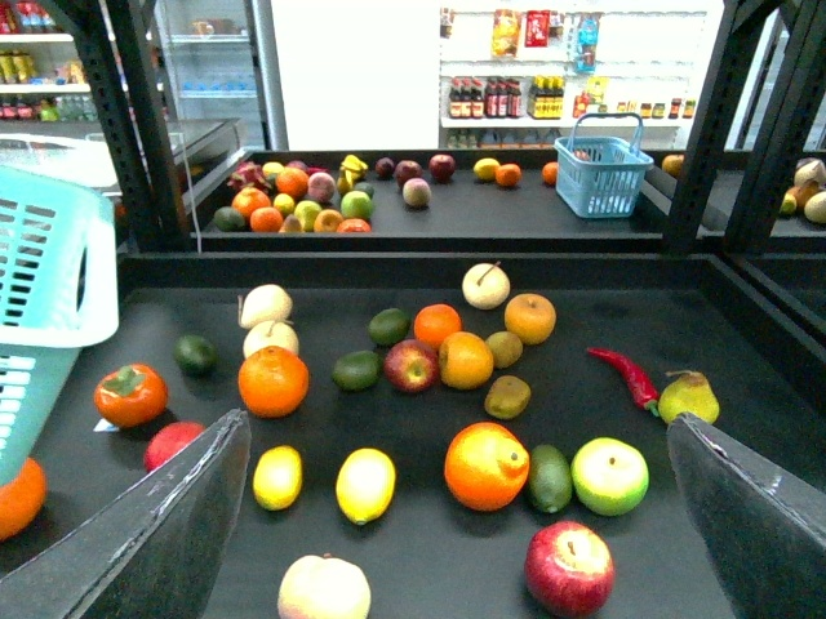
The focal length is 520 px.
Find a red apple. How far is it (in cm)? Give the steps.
Position in the image: (568, 568)
Edges: (524, 569), (614, 569)
Span in pixels = 614 - 524 = 90 px
True span ≈ 8.2 cm
Distance from the camera = focal length * true span / span in pixels = 520 * 8.2 / 90 = 47.4 cm
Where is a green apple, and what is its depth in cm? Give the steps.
Position in the image: (609, 476)
Edges: (610, 437), (610, 516)
Span in pixels = 516 - 437 = 79 px
True span ≈ 8.8 cm
Distance from the camera = focal length * true span / span in pixels = 520 * 8.8 / 79 = 57.9 cm
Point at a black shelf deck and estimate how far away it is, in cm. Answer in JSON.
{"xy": [723, 324], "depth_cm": 92.3}
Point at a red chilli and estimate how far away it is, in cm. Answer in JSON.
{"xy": [629, 374], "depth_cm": 77.4}
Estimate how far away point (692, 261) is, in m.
1.012
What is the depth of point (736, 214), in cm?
103.5
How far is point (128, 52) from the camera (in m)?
0.872
